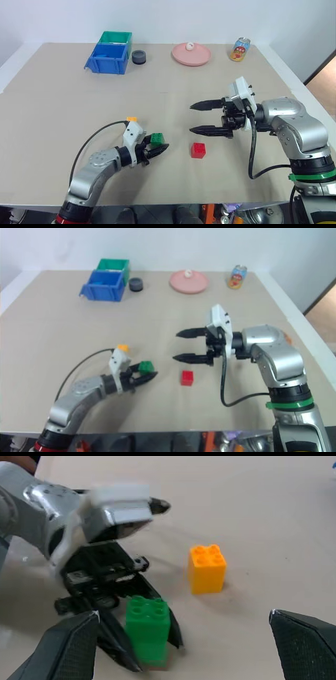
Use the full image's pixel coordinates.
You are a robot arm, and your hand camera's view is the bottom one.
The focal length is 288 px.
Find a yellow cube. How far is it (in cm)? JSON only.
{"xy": [208, 569], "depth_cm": 26.6}
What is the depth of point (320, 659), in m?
0.072
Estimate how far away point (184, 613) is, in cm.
26.4
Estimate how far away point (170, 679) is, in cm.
21.5
